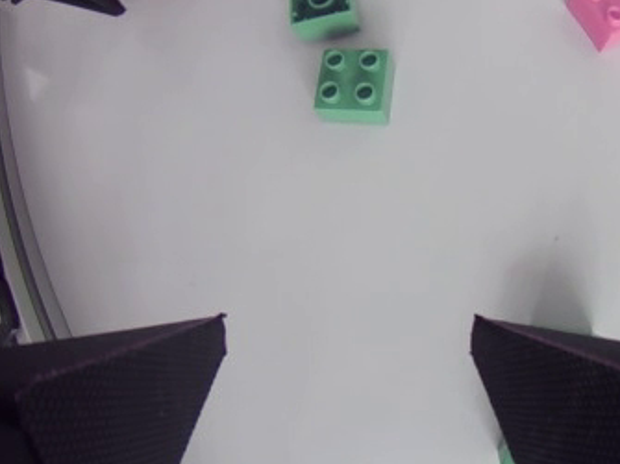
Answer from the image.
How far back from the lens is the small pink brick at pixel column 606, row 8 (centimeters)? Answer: 15.6 cm
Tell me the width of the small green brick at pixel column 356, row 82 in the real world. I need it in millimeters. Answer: 32 mm
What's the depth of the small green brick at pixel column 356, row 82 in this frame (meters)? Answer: 0.180 m
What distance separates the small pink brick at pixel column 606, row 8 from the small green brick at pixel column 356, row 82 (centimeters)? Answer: 12.7 cm
